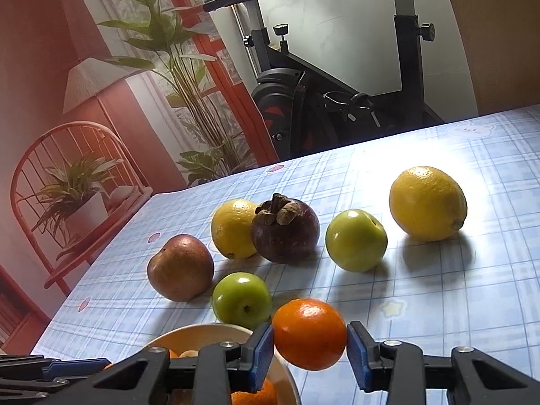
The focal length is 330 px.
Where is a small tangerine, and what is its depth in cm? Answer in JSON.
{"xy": [309, 338], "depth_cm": 12.2}
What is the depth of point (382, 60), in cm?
111.8
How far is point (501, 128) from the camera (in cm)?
33.4
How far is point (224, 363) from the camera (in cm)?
8.3
